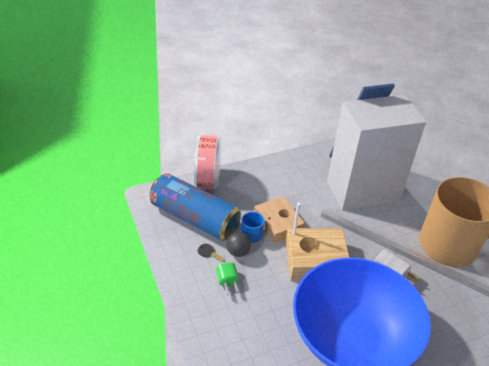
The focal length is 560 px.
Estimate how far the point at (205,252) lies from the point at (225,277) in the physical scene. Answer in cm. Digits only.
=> 7
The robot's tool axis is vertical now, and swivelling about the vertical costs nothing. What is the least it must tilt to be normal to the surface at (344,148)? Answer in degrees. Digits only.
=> 90
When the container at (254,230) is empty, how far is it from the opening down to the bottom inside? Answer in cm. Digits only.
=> 3
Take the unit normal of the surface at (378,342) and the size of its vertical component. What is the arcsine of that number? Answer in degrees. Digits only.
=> 86
